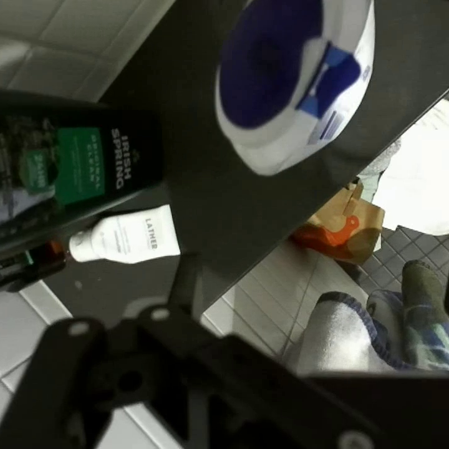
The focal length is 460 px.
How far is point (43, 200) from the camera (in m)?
0.25
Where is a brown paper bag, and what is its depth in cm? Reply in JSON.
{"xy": [348, 231], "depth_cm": 105.4}
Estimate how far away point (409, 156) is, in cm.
118.2
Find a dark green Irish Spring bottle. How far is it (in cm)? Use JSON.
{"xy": [12, 168], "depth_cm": 22.9}
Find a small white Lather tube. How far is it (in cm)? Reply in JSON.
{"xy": [129, 236], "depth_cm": 42.8}
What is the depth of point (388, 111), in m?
0.35
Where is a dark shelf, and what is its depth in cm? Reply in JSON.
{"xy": [230, 212], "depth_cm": 40.6}
